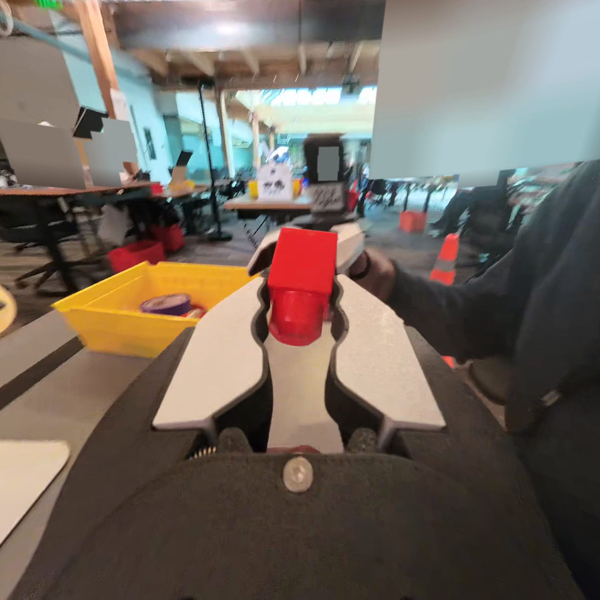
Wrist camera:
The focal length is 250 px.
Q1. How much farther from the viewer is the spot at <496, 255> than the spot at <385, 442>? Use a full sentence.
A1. Relative to the camera, the spot at <496, 255> is deeper than the spot at <385, 442> by 209.9 centimeters.

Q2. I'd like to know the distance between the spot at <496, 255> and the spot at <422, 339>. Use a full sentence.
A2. The straight-line distance between the spot at <496, 255> and the spot at <422, 339> is 267.6 centimeters.

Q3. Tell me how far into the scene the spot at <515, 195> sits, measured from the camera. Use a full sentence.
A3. The distance between the camera and the spot at <515, 195> comes out to 230.4 centimeters.

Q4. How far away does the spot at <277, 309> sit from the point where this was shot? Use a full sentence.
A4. In camera coordinates, the spot at <277, 309> has a depth of 12.1 centimeters.

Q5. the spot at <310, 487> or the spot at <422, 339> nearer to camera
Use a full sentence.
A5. Measured from the camera, the closer of the spot at <310, 487> and the spot at <422, 339> is the spot at <310, 487>.

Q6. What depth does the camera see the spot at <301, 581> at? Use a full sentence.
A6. The depth of the spot at <301, 581> is 3.7 centimeters.

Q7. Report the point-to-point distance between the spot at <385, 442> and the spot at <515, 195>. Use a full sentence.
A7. As the crow flies, the spot at <385, 442> to the spot at <515, 195> is 313.1 centimeters.

